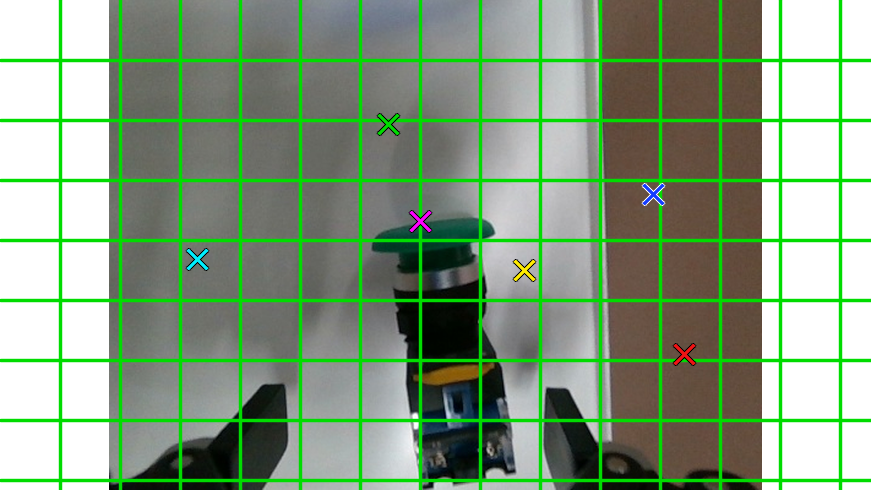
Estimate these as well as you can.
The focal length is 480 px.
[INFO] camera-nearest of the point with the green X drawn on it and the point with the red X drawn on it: the point with the green X drawn on it
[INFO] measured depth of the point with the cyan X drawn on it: 17 cm
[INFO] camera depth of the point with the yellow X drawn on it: 18 cm
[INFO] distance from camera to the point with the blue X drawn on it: 19 cm
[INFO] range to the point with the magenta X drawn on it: 18 cm
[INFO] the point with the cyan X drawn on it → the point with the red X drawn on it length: 20 cm
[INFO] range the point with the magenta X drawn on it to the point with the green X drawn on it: 4 cm
